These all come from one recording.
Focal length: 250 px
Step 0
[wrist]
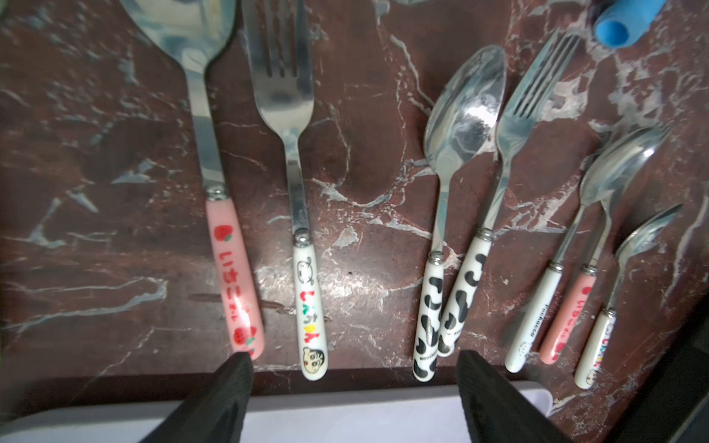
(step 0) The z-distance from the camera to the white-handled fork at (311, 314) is 128 mm.
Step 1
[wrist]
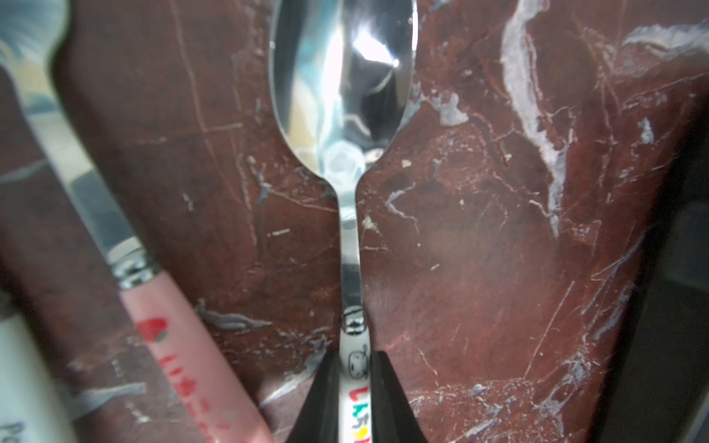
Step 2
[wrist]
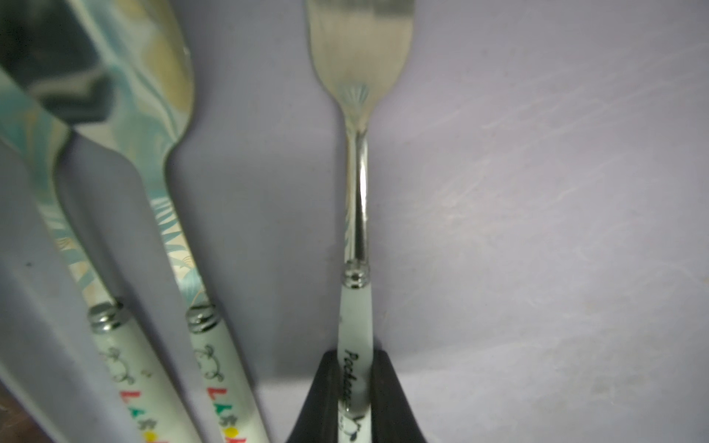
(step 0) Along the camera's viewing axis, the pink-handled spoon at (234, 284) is 111 mm out.
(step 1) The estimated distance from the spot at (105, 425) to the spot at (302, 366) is 61 mm.
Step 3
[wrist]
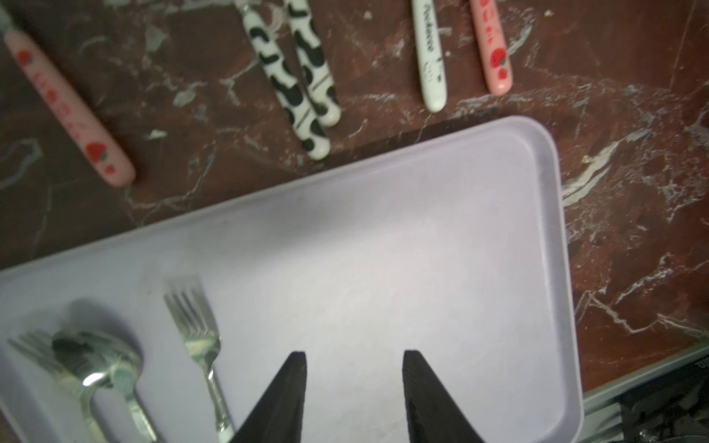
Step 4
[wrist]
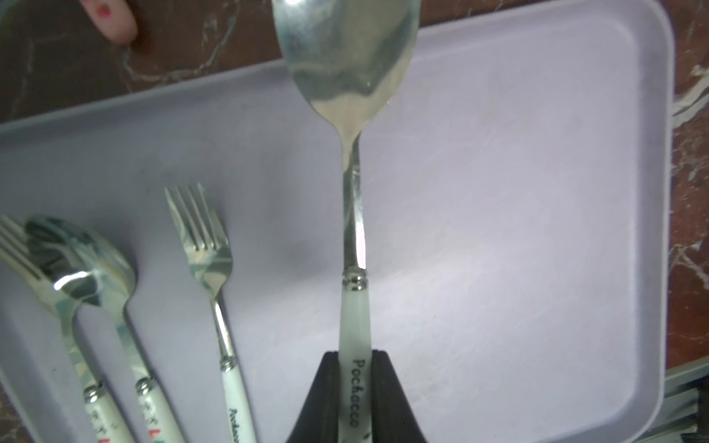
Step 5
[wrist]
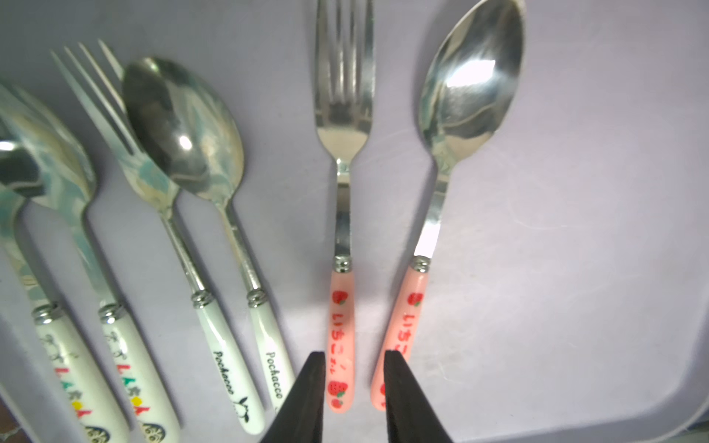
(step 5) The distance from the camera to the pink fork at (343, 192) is 109 mm.
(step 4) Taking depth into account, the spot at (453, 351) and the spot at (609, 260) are 115 mm apart.
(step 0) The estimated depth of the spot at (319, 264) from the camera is 133 mm.
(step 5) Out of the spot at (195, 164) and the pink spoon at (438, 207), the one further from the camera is the pink spoon at (438, 207).
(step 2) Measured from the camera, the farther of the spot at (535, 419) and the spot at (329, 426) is the spot at (535, 419).
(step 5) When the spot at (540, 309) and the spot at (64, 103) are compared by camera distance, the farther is the spot at (540, 309).
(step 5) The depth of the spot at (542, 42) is 98 mm.
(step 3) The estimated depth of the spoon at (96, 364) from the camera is 147 mm.
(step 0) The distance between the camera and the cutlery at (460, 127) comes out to 113 mm.
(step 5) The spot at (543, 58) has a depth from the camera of 99 mm.
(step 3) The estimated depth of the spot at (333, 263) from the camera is 172 mm.
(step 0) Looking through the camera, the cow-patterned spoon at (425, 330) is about 154 mm away.
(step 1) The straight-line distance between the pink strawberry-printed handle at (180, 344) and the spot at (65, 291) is 32 mm.
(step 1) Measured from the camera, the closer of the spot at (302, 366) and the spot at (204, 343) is the spot at (204, 343).
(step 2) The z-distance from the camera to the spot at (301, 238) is 75 mm.
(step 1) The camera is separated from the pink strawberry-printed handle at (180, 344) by 65 mm.
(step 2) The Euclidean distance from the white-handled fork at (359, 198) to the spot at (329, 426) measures 55 mm.
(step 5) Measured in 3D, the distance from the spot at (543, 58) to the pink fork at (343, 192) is 95 mm.
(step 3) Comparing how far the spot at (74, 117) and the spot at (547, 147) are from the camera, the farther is the spot at (547, 147).
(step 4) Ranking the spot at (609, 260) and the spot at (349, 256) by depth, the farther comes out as the spot at (609, 260).
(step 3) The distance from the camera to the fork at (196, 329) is 167 mm.
